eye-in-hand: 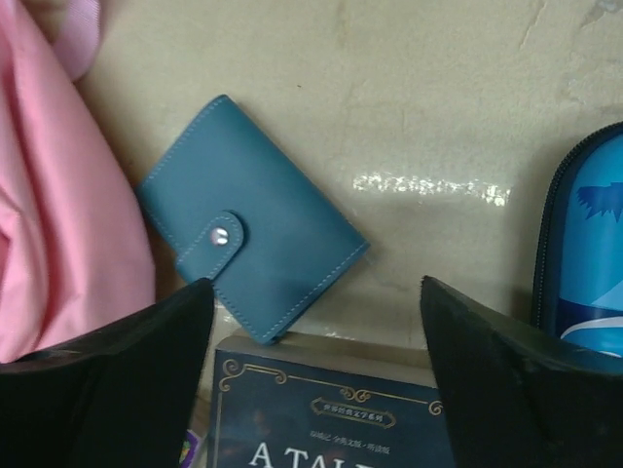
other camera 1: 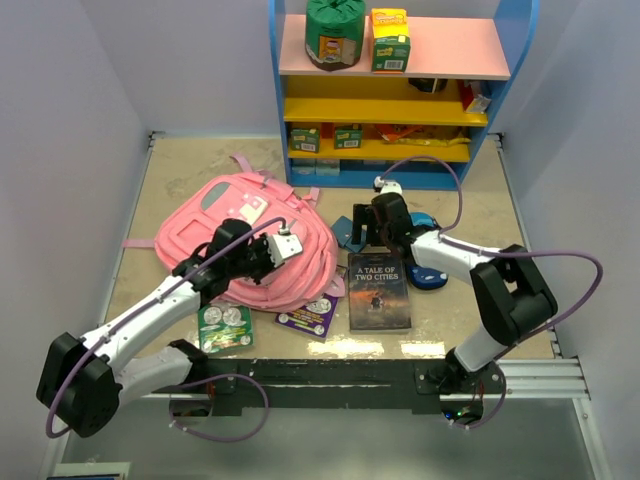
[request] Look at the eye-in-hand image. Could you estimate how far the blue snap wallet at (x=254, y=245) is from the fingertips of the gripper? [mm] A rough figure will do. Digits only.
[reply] 49
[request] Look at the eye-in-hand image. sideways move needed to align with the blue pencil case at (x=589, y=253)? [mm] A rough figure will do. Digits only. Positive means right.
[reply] 100
